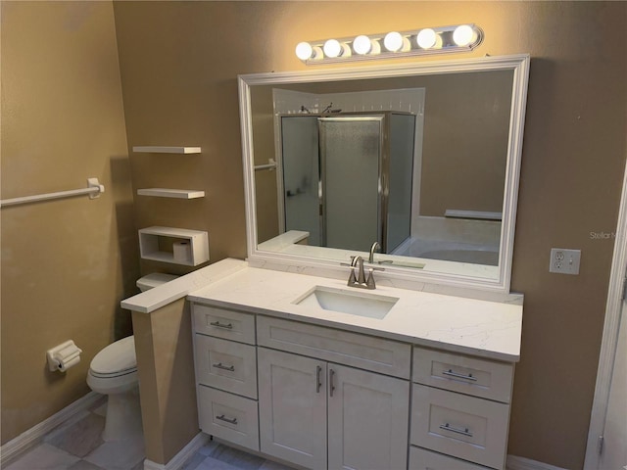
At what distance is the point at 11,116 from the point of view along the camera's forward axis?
2.08m

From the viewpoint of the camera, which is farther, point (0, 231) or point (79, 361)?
point (79, 361)

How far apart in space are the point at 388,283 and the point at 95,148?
1769 mm

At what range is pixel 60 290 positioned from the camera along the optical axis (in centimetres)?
239

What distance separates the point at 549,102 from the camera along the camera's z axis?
1718 mm

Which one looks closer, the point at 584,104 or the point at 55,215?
the point at 584,104

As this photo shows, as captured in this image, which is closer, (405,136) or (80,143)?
(405,136)

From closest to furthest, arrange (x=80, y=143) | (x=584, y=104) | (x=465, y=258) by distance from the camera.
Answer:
(x=584, y=104)
(x=465, y=258)
(x=80, y=143)

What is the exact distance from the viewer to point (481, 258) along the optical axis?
1.98 meters

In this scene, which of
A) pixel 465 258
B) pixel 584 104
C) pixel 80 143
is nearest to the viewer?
pixel 584 104

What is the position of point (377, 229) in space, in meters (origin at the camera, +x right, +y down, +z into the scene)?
(0.32, -0.03, 2.21)

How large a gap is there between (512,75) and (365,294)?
1094mm

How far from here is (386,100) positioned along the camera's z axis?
203cm

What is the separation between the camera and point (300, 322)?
1832 millimetres

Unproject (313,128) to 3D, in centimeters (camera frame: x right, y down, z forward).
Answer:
(0, -54, 226)

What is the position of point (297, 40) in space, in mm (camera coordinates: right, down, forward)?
(-76, -915, 2104)

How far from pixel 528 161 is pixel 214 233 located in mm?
1644

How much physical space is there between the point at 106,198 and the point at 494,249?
212 cm

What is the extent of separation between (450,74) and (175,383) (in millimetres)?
1814

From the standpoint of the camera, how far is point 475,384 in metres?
1.58

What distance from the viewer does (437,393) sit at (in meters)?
1.65

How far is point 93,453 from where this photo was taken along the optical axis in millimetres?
2236

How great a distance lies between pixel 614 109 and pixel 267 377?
5.67 feet
